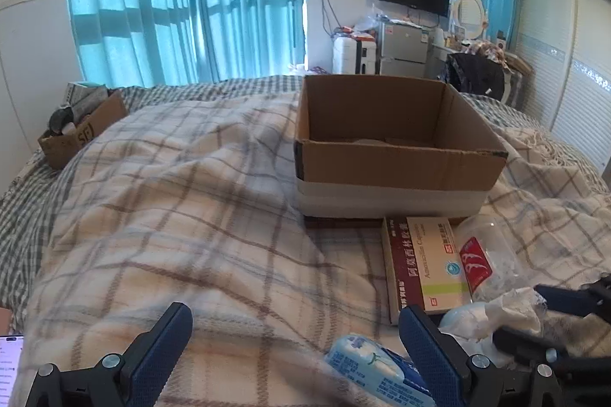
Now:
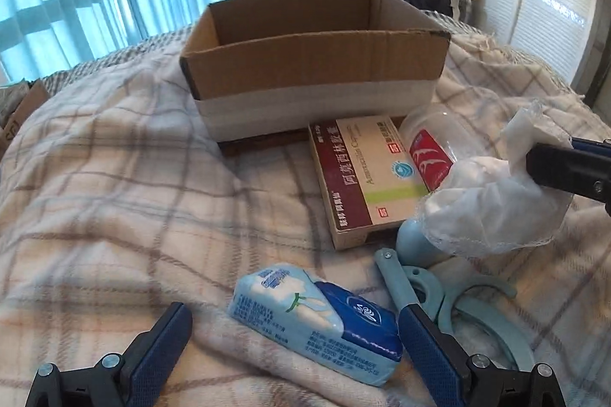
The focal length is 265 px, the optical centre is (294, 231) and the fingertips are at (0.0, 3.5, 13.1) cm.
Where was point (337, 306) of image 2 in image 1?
[399, 363]
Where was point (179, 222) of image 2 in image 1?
[278, 284]
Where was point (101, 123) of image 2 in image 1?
[201, 169]
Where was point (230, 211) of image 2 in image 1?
[313, 280]
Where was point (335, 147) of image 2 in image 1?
[404, 242]
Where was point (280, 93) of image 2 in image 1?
[369, 190]
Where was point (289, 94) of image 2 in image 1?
[375, 191]
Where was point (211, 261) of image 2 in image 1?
[302, 321]
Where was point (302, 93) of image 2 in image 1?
[385, 192]
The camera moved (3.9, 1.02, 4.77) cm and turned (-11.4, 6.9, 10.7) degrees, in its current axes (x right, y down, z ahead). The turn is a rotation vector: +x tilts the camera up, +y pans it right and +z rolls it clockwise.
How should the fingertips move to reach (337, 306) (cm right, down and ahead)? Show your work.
In image 1: (399, 363)
Lens distortion: too large to triangulate
Depth ≈ 10.4 cm
Right of the camera = (x − centre x) × depth / focal length = (337 − 294) × 10.4 / 265 = 1.7 cm
Down from the camera = (y − centre y) × depth / focal length = (306 − 231) × 10.4 / 265 = 2.9 cm
From the fingertips = (right, down, depth) − fingertips = (1.7, 2.9, 10.4) − (0.0, 3.5, 13.1) = (1.7, -0.6, -2.7) cm
Would the fingertips close on that exact spot? maybe
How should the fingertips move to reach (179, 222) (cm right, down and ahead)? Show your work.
In image 1: (278, 284)
Lens distortion: too large to triangulate
Depth ≈ 15.7 cm
Right of the camera ≈ -7.3 cm
Down from the camera ≈ -0.6 cm
From the fingertips = (right, down, depth) − fingertips = (-7.3, -0.6, 15.7) − (0.0, 3.5, 13.1) = (-7.3, -4.1, 2.6) cm
Would the fingertips close on that exact spot? no
